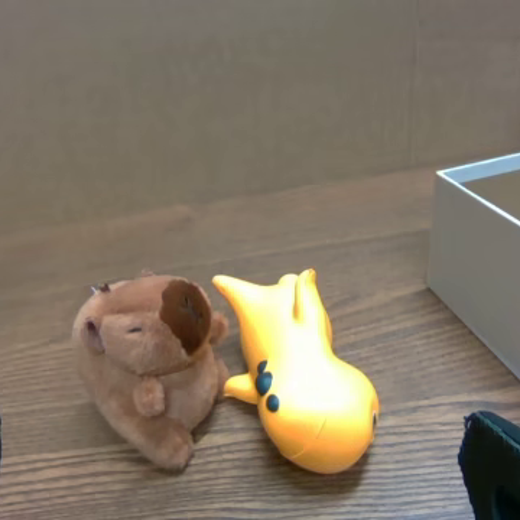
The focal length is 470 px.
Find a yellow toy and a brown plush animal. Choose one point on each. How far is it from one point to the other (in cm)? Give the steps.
Yellow toy: at (309, 390), depth ≈ 23.8 cm
Brown plush animal: at (149, 327), depth ≈ 24.6 cm
Gap across the image ≈ 8.8 cm
Depth gap = 24.6 − 23.8 = 0.8 cm
Straight-line distance = √(gap across the image² + depth gap²) = √(8.8² + 0.8²) = 8.8 cm
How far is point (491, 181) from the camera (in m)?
0.348
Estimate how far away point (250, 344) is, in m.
0.290
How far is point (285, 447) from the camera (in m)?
0.237
